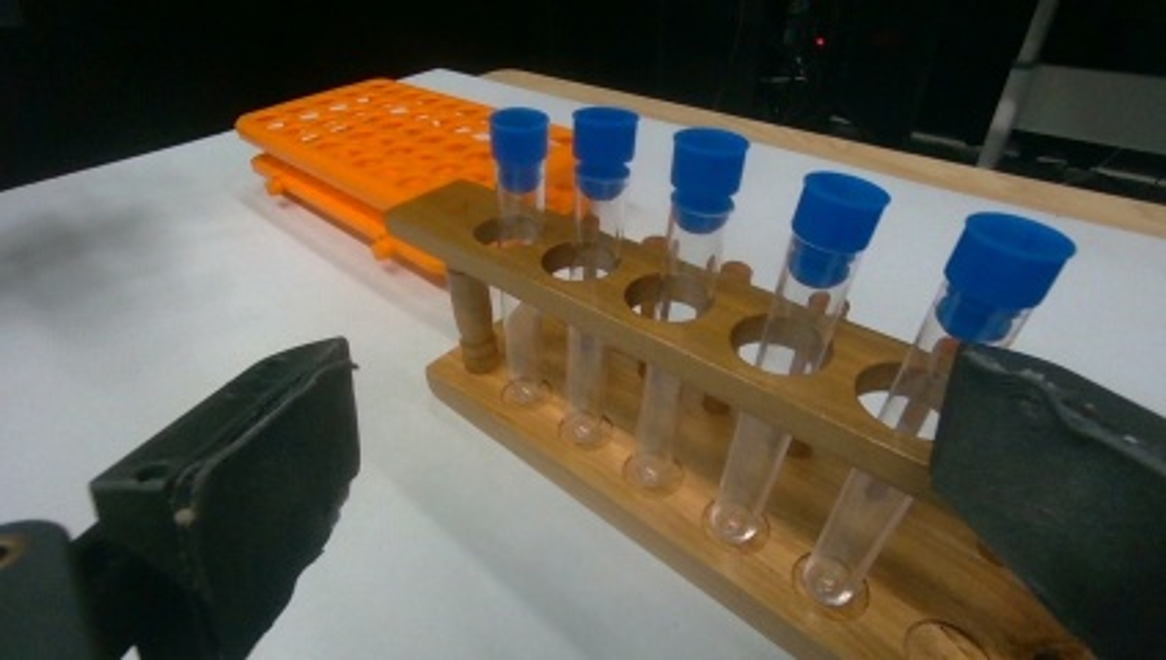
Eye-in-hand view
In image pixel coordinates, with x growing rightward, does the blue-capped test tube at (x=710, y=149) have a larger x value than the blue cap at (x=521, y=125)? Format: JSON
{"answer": "yes"}
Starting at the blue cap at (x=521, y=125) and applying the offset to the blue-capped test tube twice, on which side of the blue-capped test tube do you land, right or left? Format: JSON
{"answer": "right"}
